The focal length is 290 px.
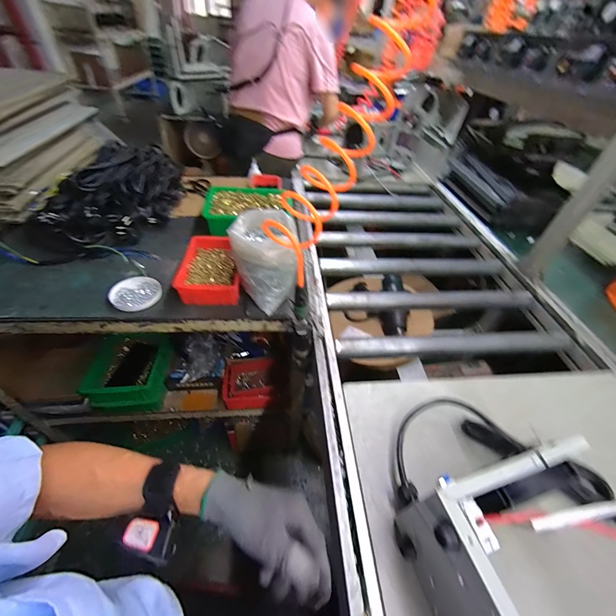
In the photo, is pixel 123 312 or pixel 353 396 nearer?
pixel 353 396

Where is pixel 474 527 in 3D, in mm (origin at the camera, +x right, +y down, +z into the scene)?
(176, 232, 304)

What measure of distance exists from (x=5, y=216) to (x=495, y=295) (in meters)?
1.398

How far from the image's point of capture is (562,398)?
56.5 cm

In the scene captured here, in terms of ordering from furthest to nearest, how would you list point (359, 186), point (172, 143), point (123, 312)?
1. point (172, 143)
2. point (359, 186)
3. point (123, 312)

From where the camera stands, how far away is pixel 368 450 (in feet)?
1.533

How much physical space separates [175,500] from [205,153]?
2233mm

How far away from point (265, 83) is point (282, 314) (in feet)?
3.402

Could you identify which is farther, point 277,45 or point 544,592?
point 277,45

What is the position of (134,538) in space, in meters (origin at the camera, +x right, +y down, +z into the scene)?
(-0.184, 0.246, 0.306)

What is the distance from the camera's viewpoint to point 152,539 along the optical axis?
0.303 meters

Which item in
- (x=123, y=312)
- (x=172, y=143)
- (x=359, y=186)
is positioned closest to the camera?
(x=123, y=312)

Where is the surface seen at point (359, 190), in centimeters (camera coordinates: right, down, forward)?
(23.9, -54.9, 134.2)

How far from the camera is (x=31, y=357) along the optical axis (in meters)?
0.794

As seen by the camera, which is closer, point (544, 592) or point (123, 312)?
point (544, 592)

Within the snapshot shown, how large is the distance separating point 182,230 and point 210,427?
0.764 metres

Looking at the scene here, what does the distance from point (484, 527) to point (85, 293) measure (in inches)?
32.26

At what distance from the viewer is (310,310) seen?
67.4cm

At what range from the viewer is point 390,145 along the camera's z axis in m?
1.487

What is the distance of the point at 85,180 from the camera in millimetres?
778

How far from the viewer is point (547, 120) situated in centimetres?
128.5

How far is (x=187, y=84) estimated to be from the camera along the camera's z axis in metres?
1.710

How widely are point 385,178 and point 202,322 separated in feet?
3.695
